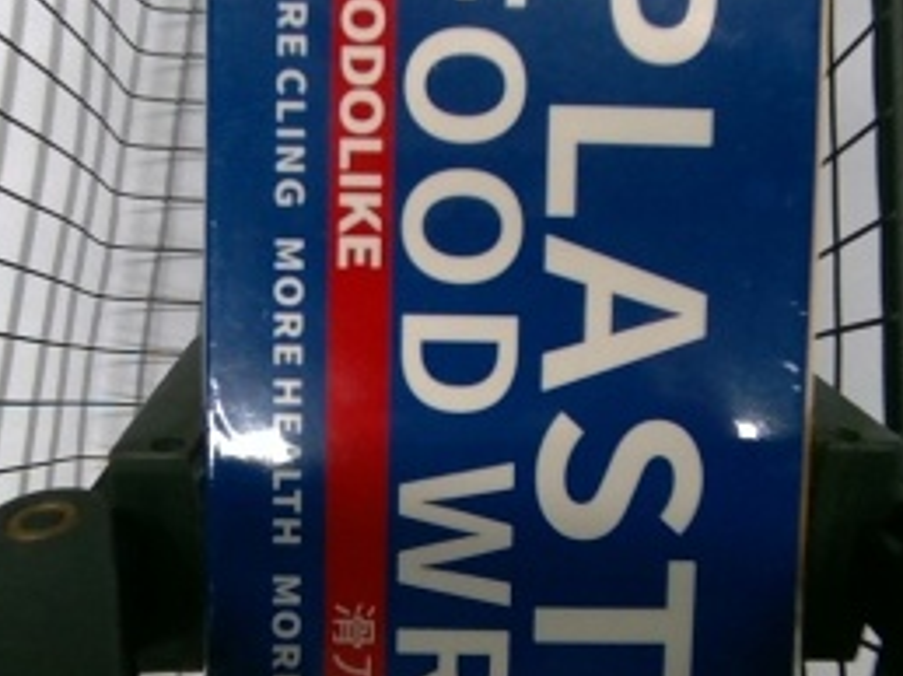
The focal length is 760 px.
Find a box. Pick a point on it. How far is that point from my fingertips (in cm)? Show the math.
Where the fingertips would meet: at (467, 377), depth ≈ 11.2 cm
Box: at (509, 320), depth ≈ 5.7 cm
Forward = object depth - fingertip depth = 5.7 - 11.2 = -5.5 cm
Right of the fingertips ≈ -0.1 cm
Down from the fingertips ≈ -0.8 cm
Straight-line distance = sqrt(forward^2 + right^2 + down^2) = sqrt((-5.5)^2 + (-0.1)^2 + (-0.8)^2) = 5.6 cm
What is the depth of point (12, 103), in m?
0.203
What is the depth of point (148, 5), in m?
0.202
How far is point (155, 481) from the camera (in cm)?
6.5
